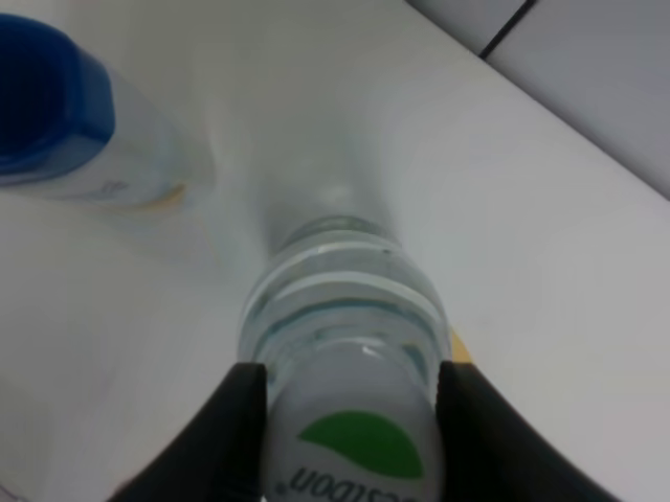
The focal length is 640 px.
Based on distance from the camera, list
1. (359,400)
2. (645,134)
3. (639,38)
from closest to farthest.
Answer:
(359,400)
(639,38)
(645,134)

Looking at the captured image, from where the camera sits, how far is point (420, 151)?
0.29 meters

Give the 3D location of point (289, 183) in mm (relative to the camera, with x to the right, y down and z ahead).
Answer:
(-22, -31, 290)

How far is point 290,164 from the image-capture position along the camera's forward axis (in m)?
0.29

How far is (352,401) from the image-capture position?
9.6 centimetres

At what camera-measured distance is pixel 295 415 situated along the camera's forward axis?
97 millimetres

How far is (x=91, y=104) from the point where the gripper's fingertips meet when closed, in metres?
0.08

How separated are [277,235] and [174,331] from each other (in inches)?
2.49

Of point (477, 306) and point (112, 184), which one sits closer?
point (112, 184)

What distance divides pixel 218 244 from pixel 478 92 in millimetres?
138

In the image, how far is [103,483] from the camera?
28.7cm

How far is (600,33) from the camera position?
0.25 meters

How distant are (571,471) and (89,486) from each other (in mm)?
259

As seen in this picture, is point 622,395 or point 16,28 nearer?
point 16,28

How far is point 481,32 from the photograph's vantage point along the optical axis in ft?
0.96

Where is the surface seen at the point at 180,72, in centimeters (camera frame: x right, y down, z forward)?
(-7.0, -8.0, 28.7)

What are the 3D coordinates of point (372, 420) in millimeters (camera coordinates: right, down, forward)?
(5, 25, 95)

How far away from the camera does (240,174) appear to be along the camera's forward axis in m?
0.29

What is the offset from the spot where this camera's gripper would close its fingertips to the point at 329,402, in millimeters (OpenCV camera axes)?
(-4, -7, -24)

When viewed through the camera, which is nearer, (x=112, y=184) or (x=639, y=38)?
(x=112, y=184)

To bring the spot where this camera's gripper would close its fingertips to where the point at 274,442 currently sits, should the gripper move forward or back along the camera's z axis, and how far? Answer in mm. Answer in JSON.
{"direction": "back", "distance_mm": 23}

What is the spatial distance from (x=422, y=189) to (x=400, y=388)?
202 millimetres

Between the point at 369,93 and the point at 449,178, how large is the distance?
0.05 metres

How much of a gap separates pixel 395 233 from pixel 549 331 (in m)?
0.09

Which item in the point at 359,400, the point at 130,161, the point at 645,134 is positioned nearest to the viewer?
the point at 359,400

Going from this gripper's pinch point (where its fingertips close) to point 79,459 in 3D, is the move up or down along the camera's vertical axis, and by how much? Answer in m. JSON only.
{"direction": "down", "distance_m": 0.063}

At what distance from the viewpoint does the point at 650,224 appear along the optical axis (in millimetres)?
301
